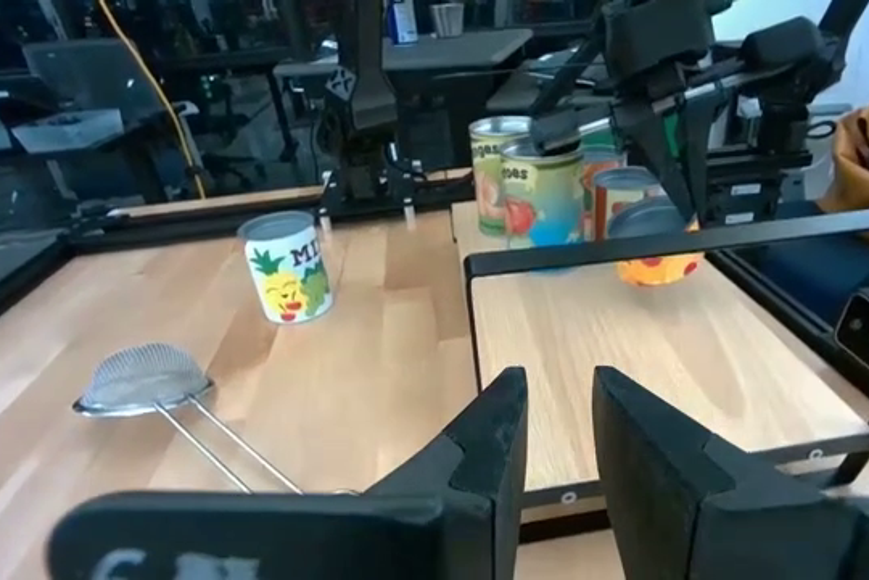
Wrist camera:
- If we cropped this photo down to only its right half, would the pineapple can at (x=280, y=234) still be in it?
= no
- Going sideways from the left border of the picture to the yellow-green labelled can at (x=541, y=179), would the path cross the pineapple can at (x=280, y=234)'s horizontal position?
= yes
